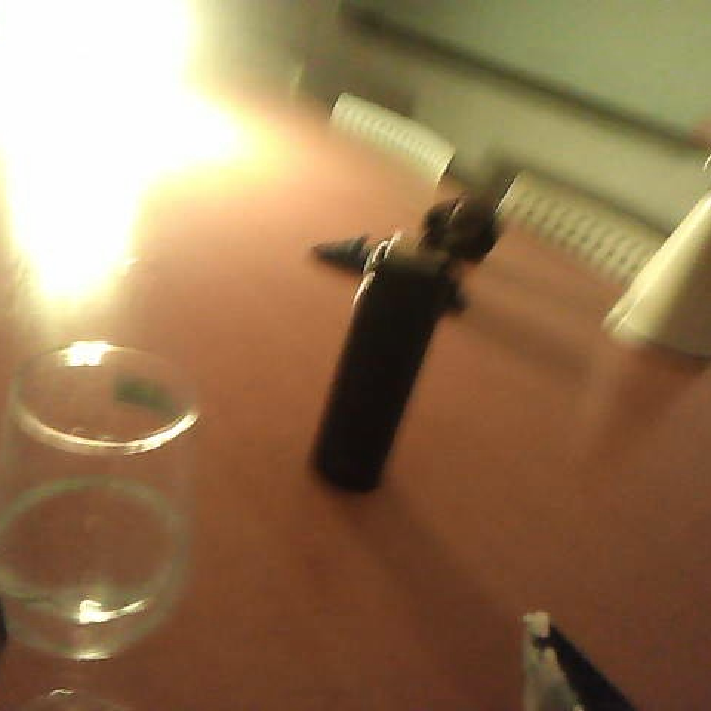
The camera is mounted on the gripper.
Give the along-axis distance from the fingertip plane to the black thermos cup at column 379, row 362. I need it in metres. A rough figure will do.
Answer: About 0.36 m.
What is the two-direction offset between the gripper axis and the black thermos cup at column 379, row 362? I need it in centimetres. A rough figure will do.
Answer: The gripper should go 4 cm to the right and 16 cm down.
